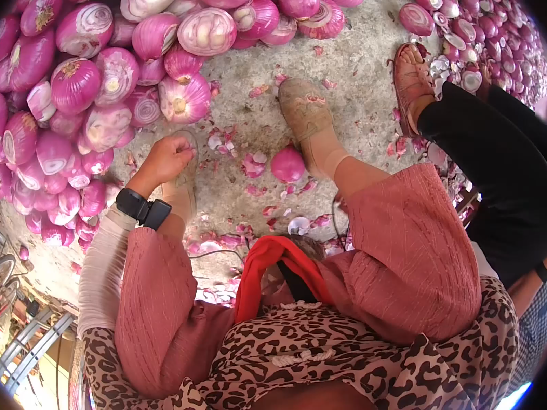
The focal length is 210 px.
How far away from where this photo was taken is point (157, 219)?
0.297m

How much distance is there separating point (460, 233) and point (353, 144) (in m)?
0.390

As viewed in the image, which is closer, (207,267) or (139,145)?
(139,145)

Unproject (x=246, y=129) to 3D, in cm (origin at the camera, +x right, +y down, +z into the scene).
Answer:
(-5.6, -15.8, 41.9)

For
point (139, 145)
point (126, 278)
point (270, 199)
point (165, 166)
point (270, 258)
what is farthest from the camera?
point (270, 199)

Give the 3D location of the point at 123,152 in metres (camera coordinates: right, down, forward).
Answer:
(-0.353, -0.121, 0.392)

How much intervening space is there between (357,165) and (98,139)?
1.370 ft

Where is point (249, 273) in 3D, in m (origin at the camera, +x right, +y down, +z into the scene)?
(-0.039, 0.110, 0.323)

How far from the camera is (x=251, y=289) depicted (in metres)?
0.311

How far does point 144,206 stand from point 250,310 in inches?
9.22

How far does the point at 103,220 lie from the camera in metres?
0.236

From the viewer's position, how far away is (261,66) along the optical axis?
343 mm

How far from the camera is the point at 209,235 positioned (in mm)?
580

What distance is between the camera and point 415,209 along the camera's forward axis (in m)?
0.176

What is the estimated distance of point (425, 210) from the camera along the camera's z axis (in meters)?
0.168

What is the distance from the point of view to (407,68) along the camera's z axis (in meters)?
0.328

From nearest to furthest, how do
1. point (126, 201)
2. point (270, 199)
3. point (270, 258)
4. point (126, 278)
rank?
point (126, 278) → point (126, 201) → point (270, 258) → point (270, 199)

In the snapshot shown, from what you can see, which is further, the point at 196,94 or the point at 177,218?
the point at 177,218

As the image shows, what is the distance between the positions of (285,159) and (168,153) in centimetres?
22.3

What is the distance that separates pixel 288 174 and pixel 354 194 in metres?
0.185

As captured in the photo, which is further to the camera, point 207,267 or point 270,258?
point 207,267

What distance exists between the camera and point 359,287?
16.8 cm

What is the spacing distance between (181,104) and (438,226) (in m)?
0.384
